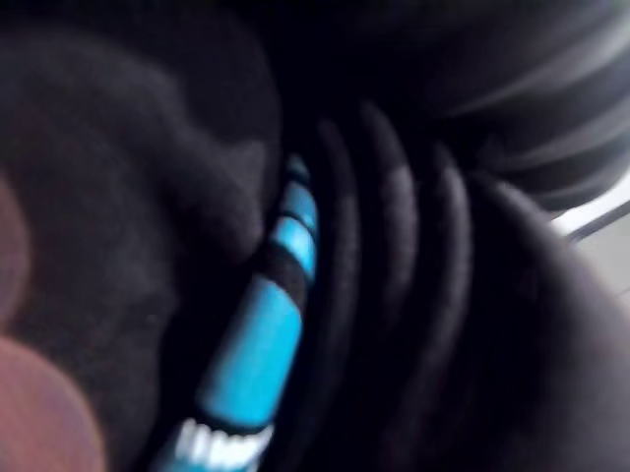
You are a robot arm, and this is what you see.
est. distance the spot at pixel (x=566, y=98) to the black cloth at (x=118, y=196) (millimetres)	80
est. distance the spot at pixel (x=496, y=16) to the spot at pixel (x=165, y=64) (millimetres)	48
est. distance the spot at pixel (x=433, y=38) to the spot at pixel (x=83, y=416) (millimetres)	67
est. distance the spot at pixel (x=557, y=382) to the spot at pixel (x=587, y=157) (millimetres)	49
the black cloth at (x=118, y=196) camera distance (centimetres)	4
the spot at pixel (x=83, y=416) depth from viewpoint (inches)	1
